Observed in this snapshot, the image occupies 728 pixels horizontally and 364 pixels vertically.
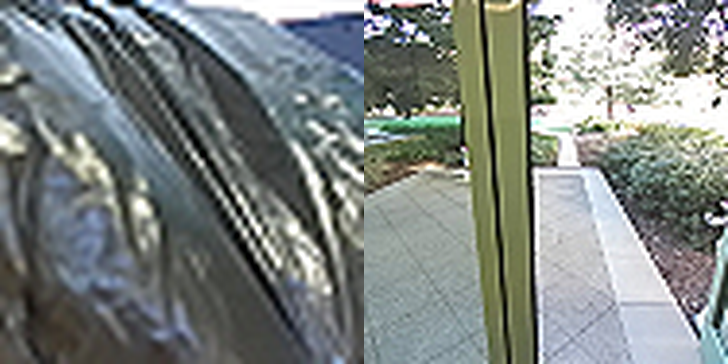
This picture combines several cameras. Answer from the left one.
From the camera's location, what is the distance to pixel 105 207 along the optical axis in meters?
0.124

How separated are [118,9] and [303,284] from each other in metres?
0.109

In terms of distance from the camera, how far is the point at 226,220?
14.2 cm

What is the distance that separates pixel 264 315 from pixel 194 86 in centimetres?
7.5

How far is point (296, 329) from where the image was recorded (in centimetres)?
13.3

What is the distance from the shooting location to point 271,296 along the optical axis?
13.4 cm

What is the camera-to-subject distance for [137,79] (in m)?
0.171

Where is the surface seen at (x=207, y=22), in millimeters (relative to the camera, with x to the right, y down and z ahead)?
(8, -54, 201)

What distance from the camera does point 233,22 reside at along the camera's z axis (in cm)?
21.3

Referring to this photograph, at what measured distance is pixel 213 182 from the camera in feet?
0.490

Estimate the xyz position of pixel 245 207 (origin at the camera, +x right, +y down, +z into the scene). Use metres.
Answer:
(0.015, 0.006, 0.147)

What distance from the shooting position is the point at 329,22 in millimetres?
614

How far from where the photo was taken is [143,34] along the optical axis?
0.184 meters

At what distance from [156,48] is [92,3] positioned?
3.2cm

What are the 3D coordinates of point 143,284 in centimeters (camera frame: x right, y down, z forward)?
(-0.8, 2.1, 12.1)
